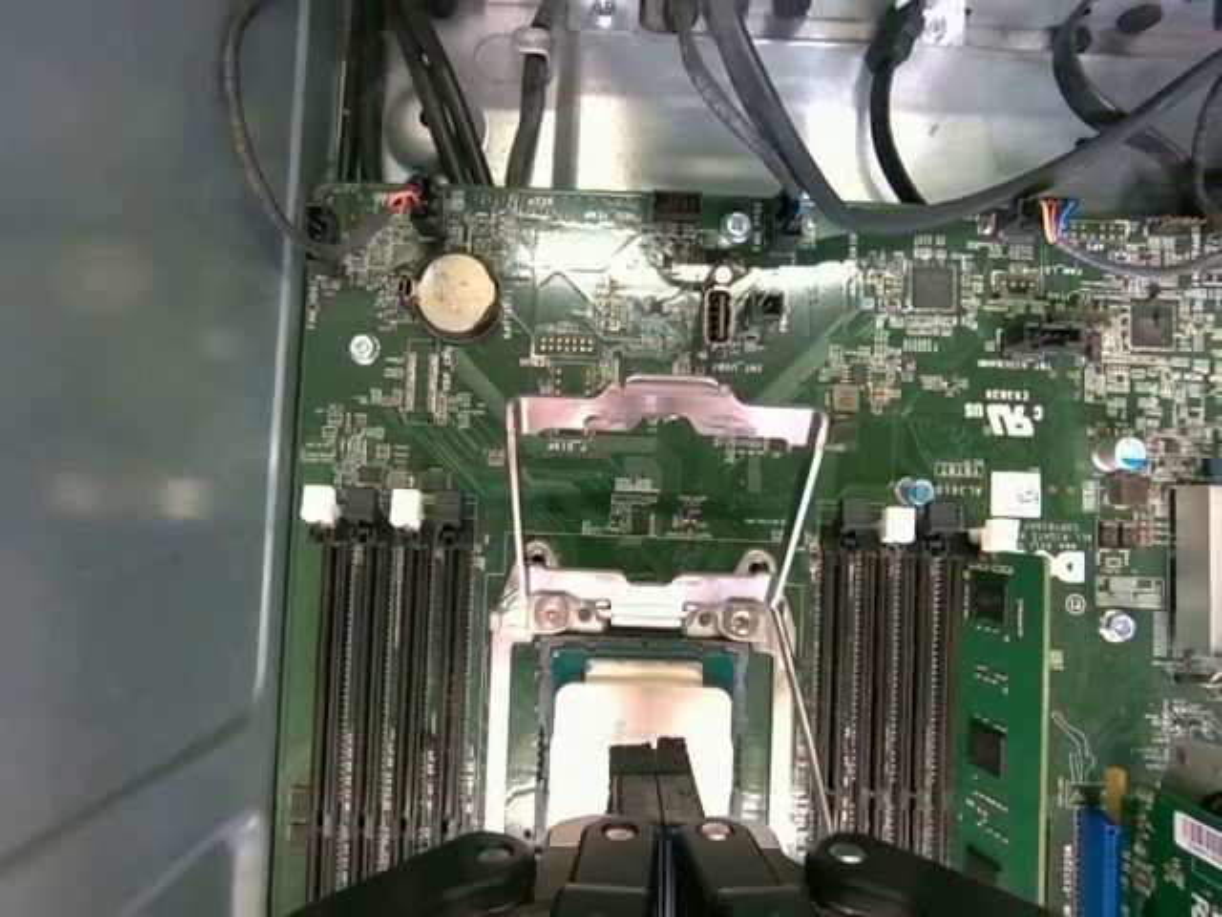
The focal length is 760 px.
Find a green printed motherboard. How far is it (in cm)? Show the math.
Position in the image: (1012, 402)
Opposite edges: (293, 550), (1171, 550)
Size in pixels = 1171 - 293 = 878 px
Real size ≈ 22.4 cm
Depth = focal length * real size / size in pixels = 760 * 22.4 / 878 = 19.4 cm
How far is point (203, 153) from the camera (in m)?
0.149
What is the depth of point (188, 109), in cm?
14.3
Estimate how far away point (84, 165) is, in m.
0.115
